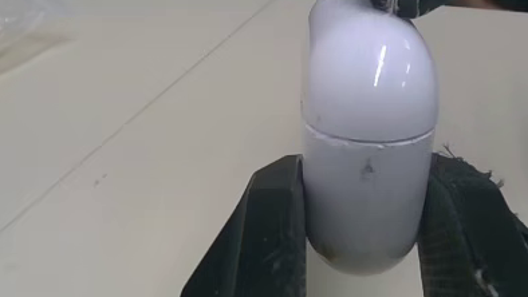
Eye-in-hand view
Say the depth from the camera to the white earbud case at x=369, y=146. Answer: The white earbud case at x=369, y=146 sits about 7.2 centimetres away.
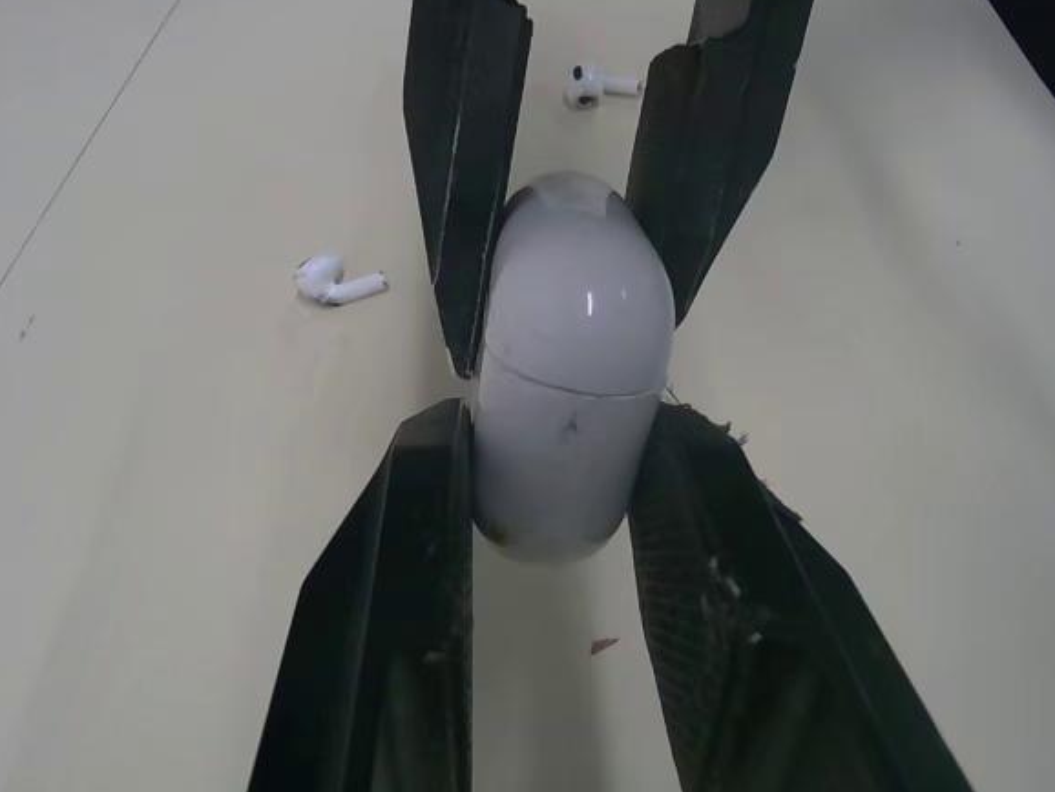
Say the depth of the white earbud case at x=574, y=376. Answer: The white earbud case at x=574, y=376 sits about 7.4 centimetres away.
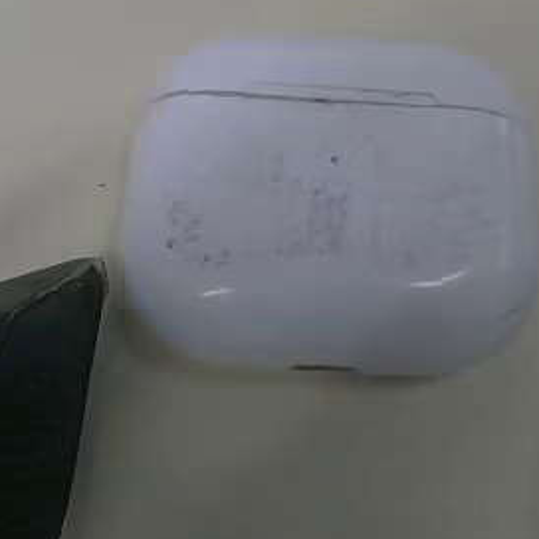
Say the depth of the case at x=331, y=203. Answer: The case at x=331, y=203 sits about 8.9 centimetres away.
